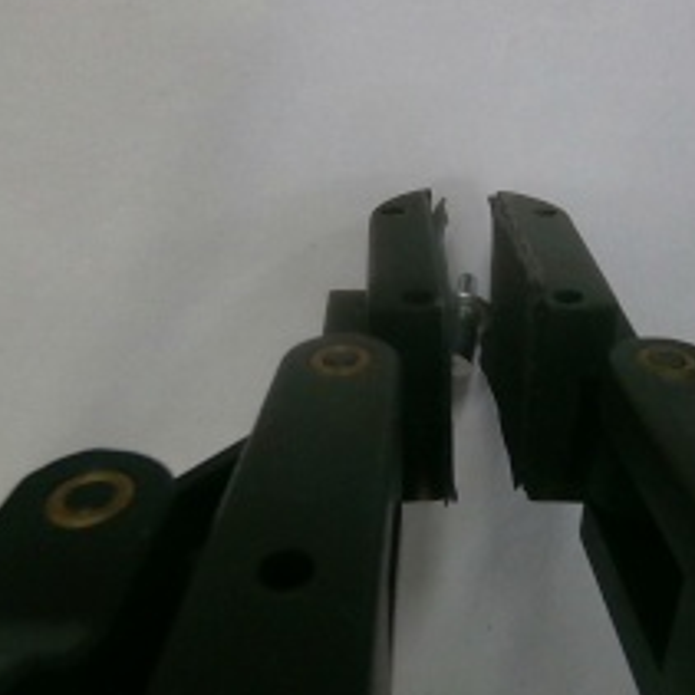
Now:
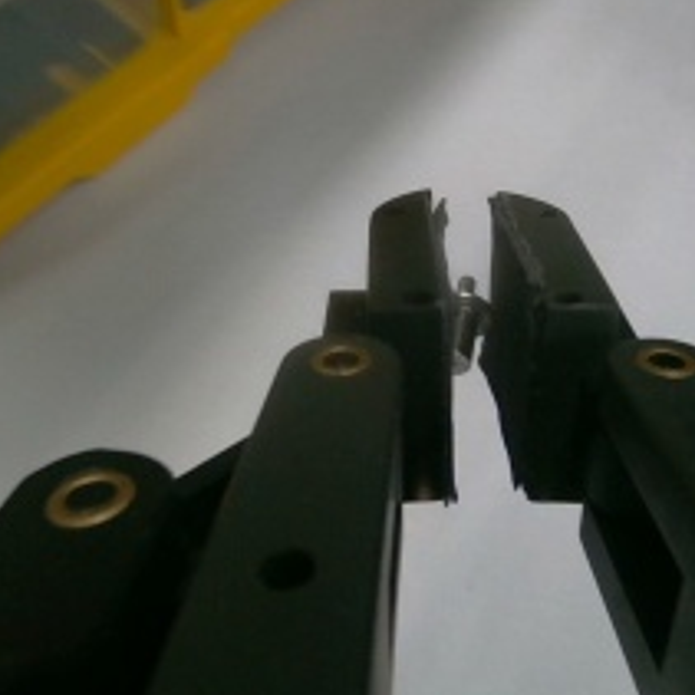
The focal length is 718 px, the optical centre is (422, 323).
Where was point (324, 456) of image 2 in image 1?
on the gripper
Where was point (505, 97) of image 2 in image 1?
out of view
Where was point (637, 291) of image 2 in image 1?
[617, 151]
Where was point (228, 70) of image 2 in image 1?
out of view
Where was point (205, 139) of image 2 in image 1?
out of view
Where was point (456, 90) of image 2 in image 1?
out of view
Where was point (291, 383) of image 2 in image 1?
on the gripper
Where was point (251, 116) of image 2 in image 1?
out of view
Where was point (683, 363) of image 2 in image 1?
on the gripper
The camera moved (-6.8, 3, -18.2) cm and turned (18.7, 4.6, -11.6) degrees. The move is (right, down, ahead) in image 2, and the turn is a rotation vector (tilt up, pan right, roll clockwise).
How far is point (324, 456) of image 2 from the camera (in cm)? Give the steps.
In image 1: it moves with the camera, so can't triangulate
Estimated depth ≈ 6.6 cm
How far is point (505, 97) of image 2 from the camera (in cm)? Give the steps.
In image 1: out of view, so can't triangulate
Estimated depth ≈ 32.9 cm
